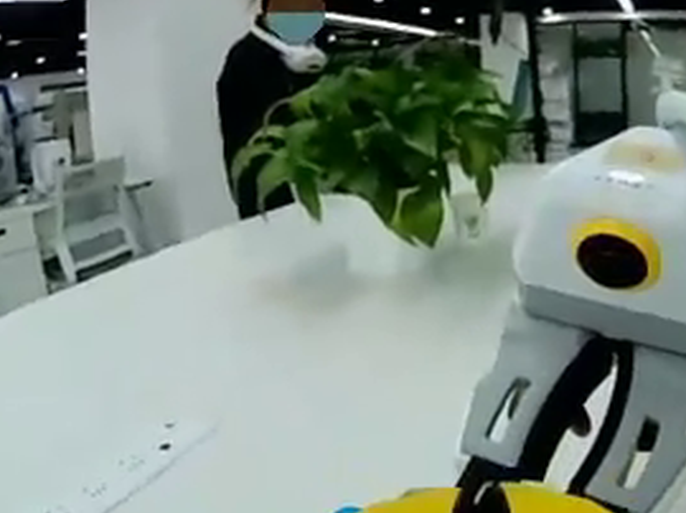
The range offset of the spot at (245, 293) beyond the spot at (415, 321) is 17.3 cm.
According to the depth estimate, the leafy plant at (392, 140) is 66.1 cm from the camera.
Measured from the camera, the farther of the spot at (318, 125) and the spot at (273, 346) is the spot at (318, 125).
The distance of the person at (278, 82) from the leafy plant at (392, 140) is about 103.2 cm.
